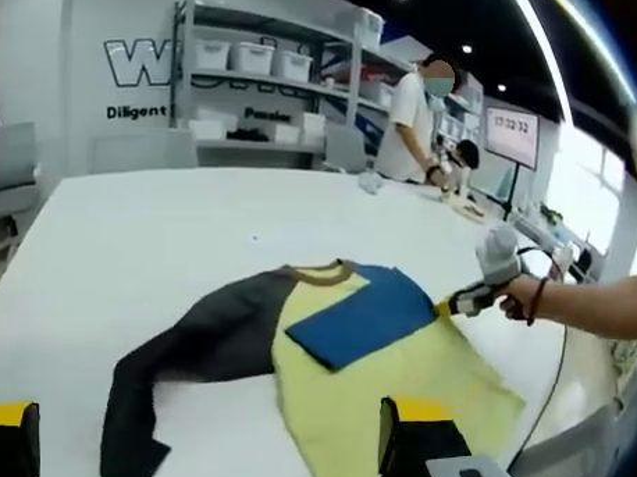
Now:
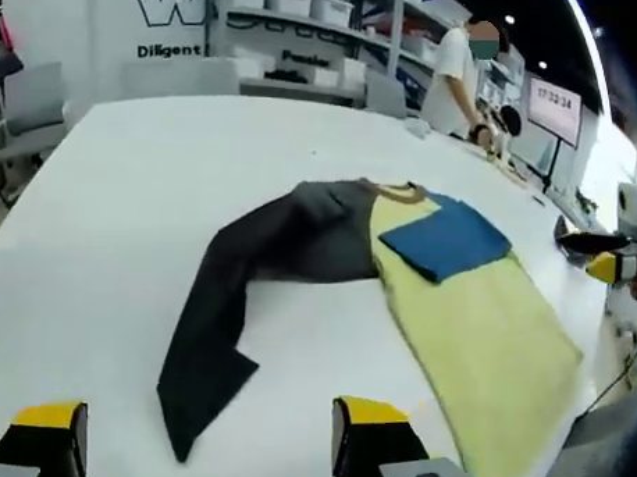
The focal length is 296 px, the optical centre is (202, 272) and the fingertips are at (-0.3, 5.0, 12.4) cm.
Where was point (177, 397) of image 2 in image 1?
[114, 468]
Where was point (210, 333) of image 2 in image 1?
[132, 426]
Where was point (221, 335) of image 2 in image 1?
[140, 428]
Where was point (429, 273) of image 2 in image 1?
[327, 362]
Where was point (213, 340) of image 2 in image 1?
[134, 431]
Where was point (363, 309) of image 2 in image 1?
[253, 404]
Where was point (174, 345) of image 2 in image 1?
[106, 432]
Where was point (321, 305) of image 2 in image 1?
[217, 401]
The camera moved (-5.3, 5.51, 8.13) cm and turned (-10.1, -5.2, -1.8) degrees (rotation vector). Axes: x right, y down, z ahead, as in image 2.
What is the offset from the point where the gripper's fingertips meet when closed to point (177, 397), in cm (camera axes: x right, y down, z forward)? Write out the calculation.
Same point in image 1: (114, 468)
Lens distortion: too large to triangulate
Estimated depth ≈ 16.6 cm
Right of the camera ≈ -1.5 cm
Down from the camera ≈ 7.5 cm
Offset = (right, down, depth) - fingertips = (-1.5, 7.5, 16.6) - (-0.3, 5.0, 12.4) = (-1.2, 2.5, 4.2) cm
Would closing now pinch that exact spot? no
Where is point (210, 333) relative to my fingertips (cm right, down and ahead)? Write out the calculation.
Same point in image 1: (132, 426)
Lens distortion: too large to triangulate
Estimated depth ≈ 19.2 cm
Right of the camera = (x - centre x) · depth / focal length = (210 - 202) · 19.2 / 296 = 0.5 cm
Down from the camera = (y - centre y) · depth / focal length = (333 - 272) · 19.2 / 296 = 4.0 cm
Offset = (right, down, depth) - fingertips = (0.5, 4.0, 19.2) - (-0.3, 5.0, 12.4) = (0.8, -1.0, 6.8) cm
Would closing now pinch that exact spot? no
